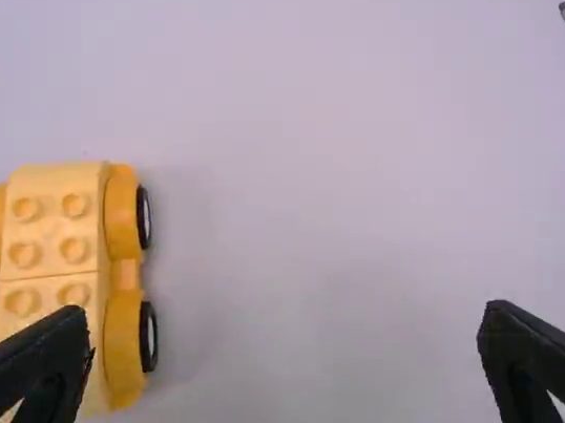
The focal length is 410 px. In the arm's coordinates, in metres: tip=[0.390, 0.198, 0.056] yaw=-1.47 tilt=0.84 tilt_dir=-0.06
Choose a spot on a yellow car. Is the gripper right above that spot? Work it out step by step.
Yellow car: pixel (66, 233)
Going straight down, the gripper lands at: (250, 332)
Gap right in the picture: about -0.069 m
Gap up in the picture: about 0.032 m
Picture right, in the arm's axes = (cos(yaw), sin(yaw)) = (cos(-1.47), sin(-1.47)) = (0.101, -0.995)
Picture up, in the arm's axes = (-sin(yaw), cos(yaw)) = (0.995, 0.101)
Move = gap right * picture right + gap up * picture up = -0.069 * (0.101, -0.995) + 0.032 * (0.995, 0.101) = (0.025, 0.072) m
New position = tip + move = (0.390, 0.198) + (0.025, 0.072) = (0.415, 0.270) m
Length of the move = sqrt(0.025^2 + 0.072^2) = 0.076 m
Lined up (within 0.02 m)? 0.076 >= 0.02, so no
